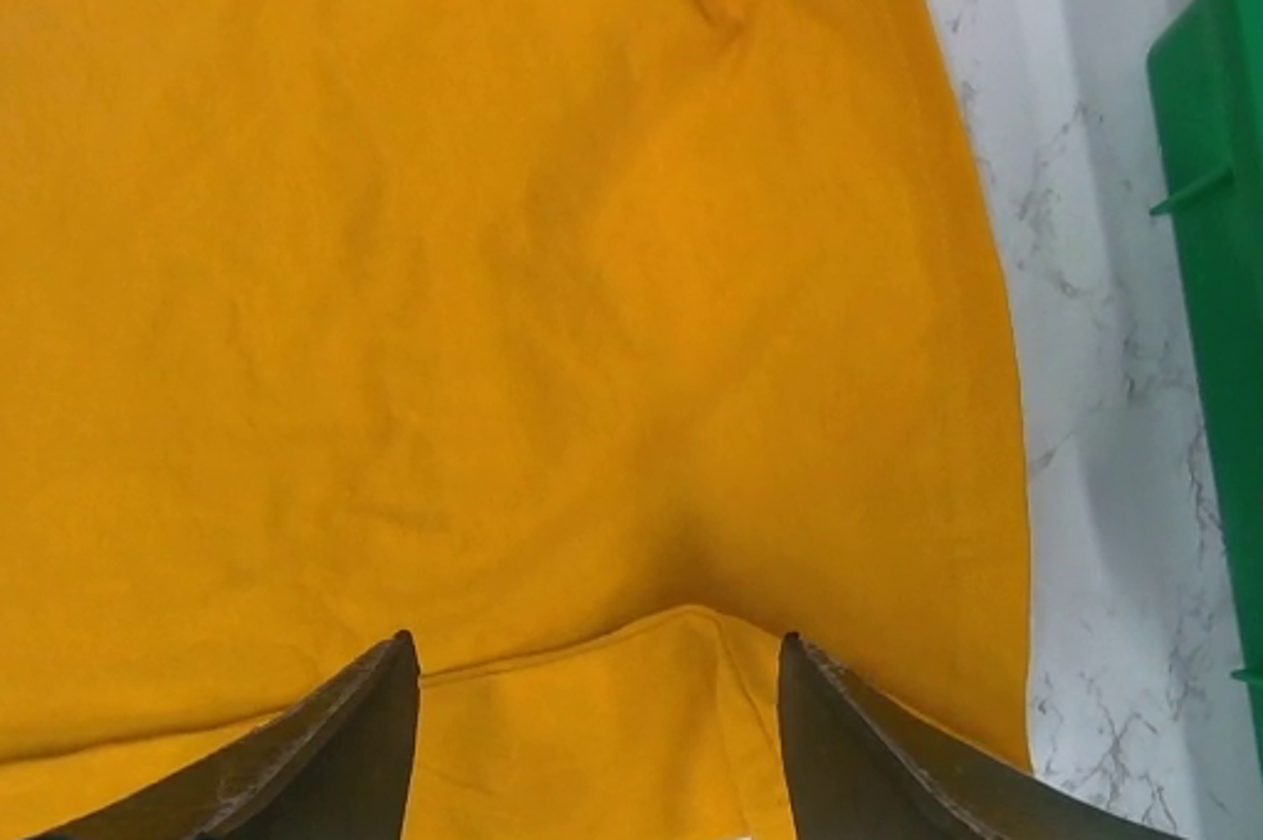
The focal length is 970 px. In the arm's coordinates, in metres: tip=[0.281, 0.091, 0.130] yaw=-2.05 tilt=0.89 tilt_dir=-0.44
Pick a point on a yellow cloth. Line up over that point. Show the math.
Yellow cloth: pixel (517, 297)
Going straight down, the gripper lands at: (621, 616)
Gap right in the image ≈ -0.027 m
Gap up in the image ≈ 0.087 m
Image right, in the arm's axes = (cos(yaw), sin(yaw)) = (cos(-2.05), sin(-2.05)) = (-0.461, -0.887)
Image up, in the arm's axes = (-sin(yaw), cos(yaw)) = (0.887, -0.461)
Move = gap right × image right + gap up × image up = -0.027 × (-0.461, -0.887) + 0.087 × (0.887, -0.461) = (0.090, -0.016) m
Goal = tip + move = (0.281, 0.091) + (0.090, -0.016) = (0.371, 0.075) m
Length of the move = √(0.090² + (-0.016)²) = 0.091 m
Lined up before the move (within 0.02 m)? 0.091 ≥ 0.02, so no
